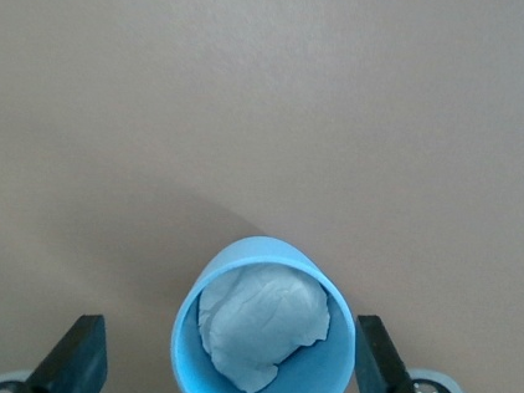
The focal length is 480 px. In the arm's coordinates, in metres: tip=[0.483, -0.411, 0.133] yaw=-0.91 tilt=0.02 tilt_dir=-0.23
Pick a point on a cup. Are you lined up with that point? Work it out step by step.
Cup: at (313, 378)
Going straight down, the gripper lands at: (237, 265)
Gap right in the image ≈ 0.036 m
Gap up in the image ≈ -0.055 m
Image right, in the arm's axes = (cos(yaw), sin(yaw)) = (cos(-0.91), sin(-0.91)) = (0.614, -0.790)
Image up, in the arm's axes = (-sin(yaw), cos(yaw)) = (0.790, 0.614)
Move = gap right · image right + gap up · image up = 0.036 · (0.614, -0.790) + (-0.055) · (0.790, 0.614) = (-0.021, -0.062) m
Target = tip + move = (0.483, -0.411) + (-0.021, -0.062) = (0.462, -0.473) m
Distance to move = √((-0.021)² + (-0.062)²) = 0.065 m
Lined up (within 0.02 m)? 0.065 ≥ 0.02, so no
